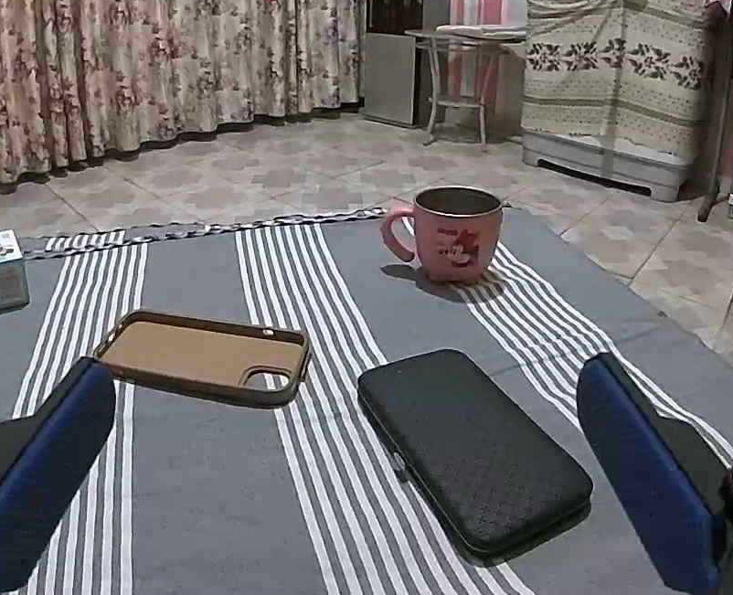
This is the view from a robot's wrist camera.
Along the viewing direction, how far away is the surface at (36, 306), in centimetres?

Somewhere near 44.2 centimetres.

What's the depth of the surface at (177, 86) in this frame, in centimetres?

That's 248.2 centimetres.

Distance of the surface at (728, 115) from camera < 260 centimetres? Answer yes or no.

yes

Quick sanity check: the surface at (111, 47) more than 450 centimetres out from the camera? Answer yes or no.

no

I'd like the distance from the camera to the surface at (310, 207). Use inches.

76.8 inches, roughly.

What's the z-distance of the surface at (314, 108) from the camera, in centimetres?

Roughly 306.2 centimetres.

